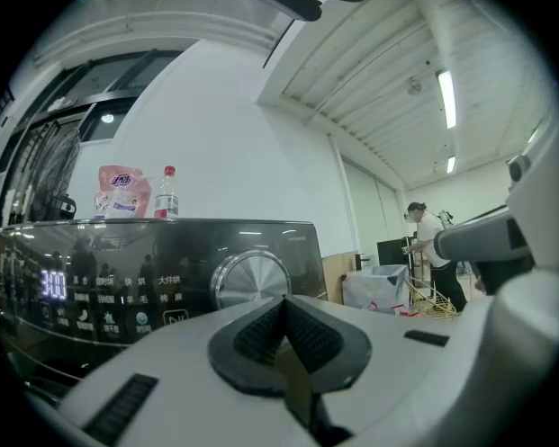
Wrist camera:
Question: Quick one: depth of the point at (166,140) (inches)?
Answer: 27.7 in

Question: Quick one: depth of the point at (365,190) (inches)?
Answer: 88.0 in

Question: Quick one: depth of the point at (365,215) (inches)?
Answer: 80.1 in

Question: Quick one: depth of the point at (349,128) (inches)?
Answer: 69.7 in

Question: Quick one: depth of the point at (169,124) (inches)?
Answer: 28.4 in

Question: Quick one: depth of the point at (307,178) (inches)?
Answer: 50.0 in

